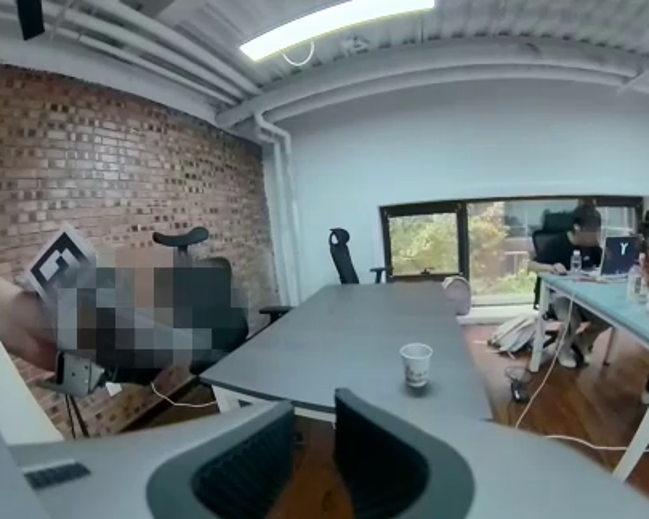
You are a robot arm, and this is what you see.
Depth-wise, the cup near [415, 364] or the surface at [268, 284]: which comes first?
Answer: The cup near [415, 364] is closer to the camera.
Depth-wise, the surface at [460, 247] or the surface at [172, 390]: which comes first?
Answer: The surface at [172, 390] is closer to the camera.
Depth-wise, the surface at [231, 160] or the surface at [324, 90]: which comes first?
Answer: The surface at [324, 90] is closer to the camera.
